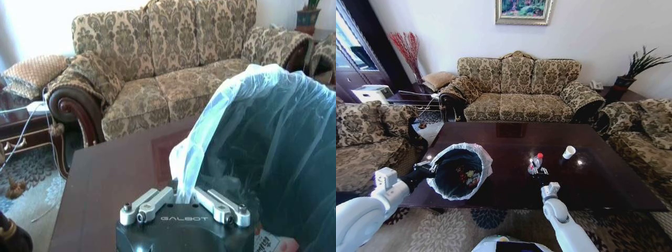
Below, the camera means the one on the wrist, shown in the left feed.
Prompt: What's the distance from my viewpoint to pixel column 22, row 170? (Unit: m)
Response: 1.67 m

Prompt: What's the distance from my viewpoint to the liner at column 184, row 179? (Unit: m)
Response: 0.18 m

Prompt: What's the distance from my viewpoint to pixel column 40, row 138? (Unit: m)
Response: 1.33 m

